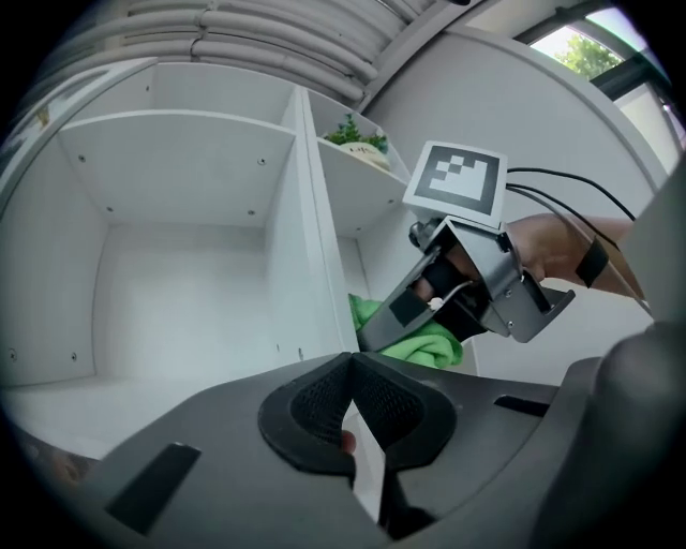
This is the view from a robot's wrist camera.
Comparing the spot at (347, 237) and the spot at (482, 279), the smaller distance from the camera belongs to the spot at (482, 279).
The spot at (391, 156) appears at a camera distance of 0.395 meters.
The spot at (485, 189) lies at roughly 0.093 meters from the camera.
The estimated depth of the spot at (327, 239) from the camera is 0.144 meters.
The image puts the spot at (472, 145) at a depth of 0.466 meters.
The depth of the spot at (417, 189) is 0.111 meters.
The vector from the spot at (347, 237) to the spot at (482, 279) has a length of 0.425 meters.
